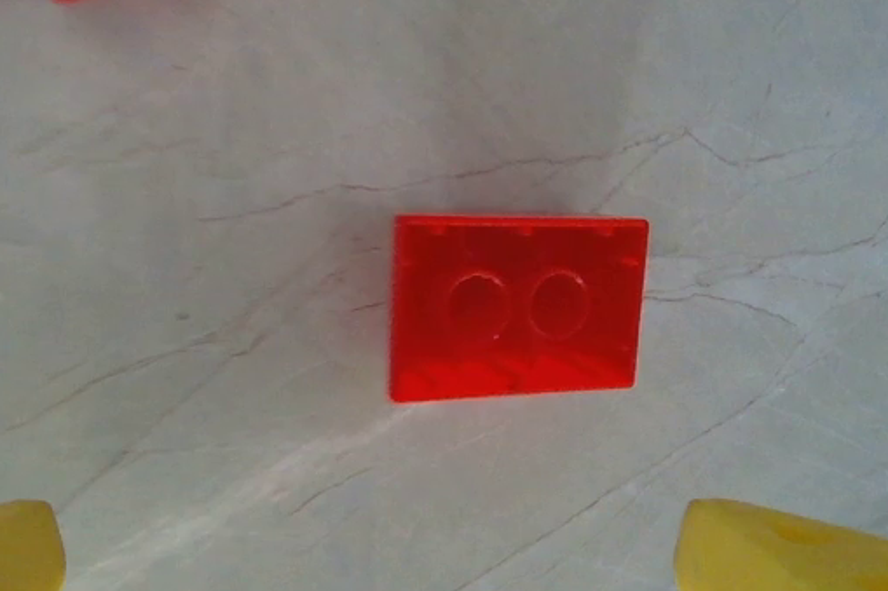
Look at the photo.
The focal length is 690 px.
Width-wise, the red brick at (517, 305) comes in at 3.2 centimeters.
